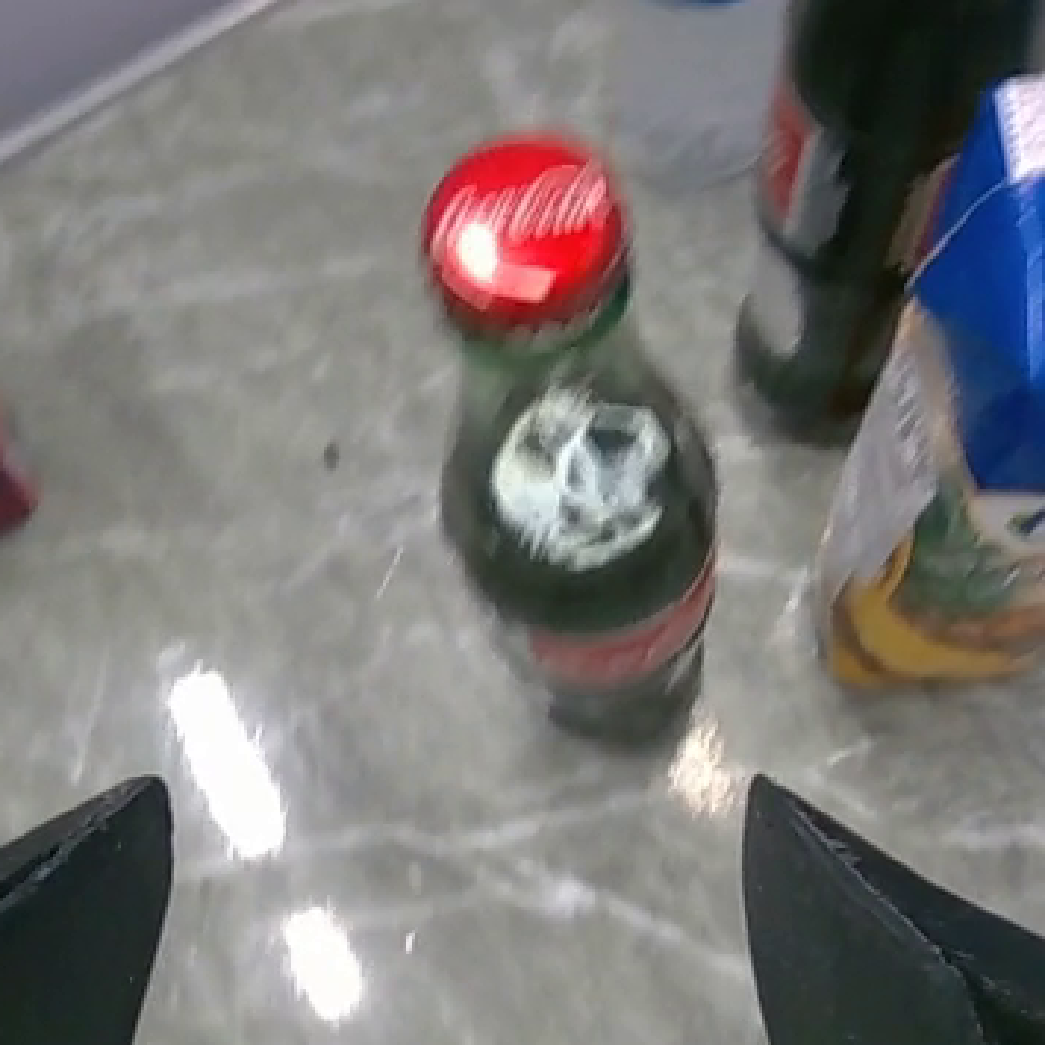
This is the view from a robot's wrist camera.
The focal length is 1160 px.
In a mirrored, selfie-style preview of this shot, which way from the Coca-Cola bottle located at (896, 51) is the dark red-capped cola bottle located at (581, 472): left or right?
right
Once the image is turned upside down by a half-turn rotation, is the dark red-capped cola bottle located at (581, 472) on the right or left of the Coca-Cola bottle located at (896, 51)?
right
